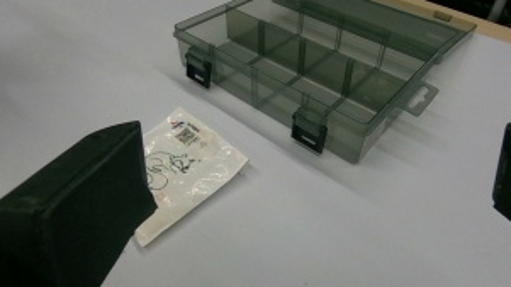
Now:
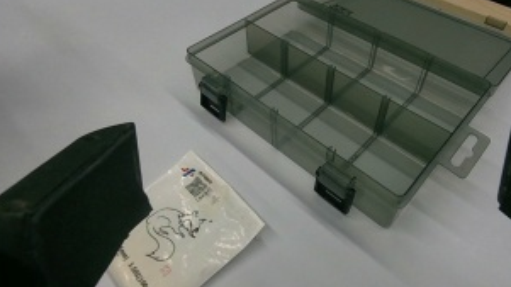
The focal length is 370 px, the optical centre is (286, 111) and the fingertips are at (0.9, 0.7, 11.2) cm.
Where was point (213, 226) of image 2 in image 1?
[201, 164]
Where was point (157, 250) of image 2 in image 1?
[151, 182]
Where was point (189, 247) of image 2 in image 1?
[181, 180]
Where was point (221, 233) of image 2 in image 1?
[209, 169]
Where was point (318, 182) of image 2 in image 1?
[294, 128]
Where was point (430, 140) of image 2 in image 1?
[389, 92]
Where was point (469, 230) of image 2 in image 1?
[425, 164]
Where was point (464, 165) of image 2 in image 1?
[418, 107]
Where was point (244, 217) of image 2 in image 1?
[230, 156]
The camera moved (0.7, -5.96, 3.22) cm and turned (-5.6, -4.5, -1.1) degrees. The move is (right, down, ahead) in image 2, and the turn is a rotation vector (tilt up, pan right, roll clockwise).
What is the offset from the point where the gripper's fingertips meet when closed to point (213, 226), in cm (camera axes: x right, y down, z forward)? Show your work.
Match in image 1: (201, 164)
Lens distortion: small
Corrected for the turn = (201, 164) rotated by (5.6, 4.5, 1.1) degrees = (231, 126)
Disparity in y = 126 - 226 = -100 px
Pixels from centre = 126 - 111 = 15 px
Depth = (focal length * move down - pixels from centre * move ahead) / disparity = (370 * (-5.96) - 15 * 3.22) / (-100) = (-2205.2 - 48.3) / (-100) = -2253.5 / (-100) = 22.5 cm
Right of the camera = (x - centre x) * depth / focal length = (213 - 286) * 22.5 / 370 = -4.4 cm
Down from the camera = (y - centre y) * depth / focal length = (226 - 111) * 22.5 / 370 = 7.0 cm
Offset = (right, down, depth) - fingertips = (-4.4, 7.0, 22.5) - (0.9, 0.7, 11.2) = (-5.3, 6.3, 11.3) cm
Is that point where the fingertips would close? no
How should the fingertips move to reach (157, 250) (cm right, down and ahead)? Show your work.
Match in image 1: (151, 182)
Lens distortion: small
Corrected for the turn = (151, 182) rotated by (5.6, 4.5, 1.1) degrees = (184, 142)
Disparity in y = 142 - 250 = -108 px
Pixels from centre = 142 - 111 = 31 px
Depth = (focal length * move down - pixels from centre * move ahead) / disparity = (370 * (-5.96) - 31 * 3.22) / (-108) = (-2205.2 - 99.82) / (-108) = -2305.02 / (-108) = 21.3 cm
Right of the camera = (x - centre x) * depth / focal length = (157 - 286) * 21.3 / 370 = -7.4 cm
Down from the camera = (y - centre y) * depth / focal length = (250 - 111) * 21.3 / 370 = 8.0 cm
Offset = (right, down, depth) - fingertips = (-7.4, 8.0, 21.3) - (0.9, 0.7, 11.2) = (-8.3, 7.3, 10.1) cm
Is that point where the fingertips would close? no
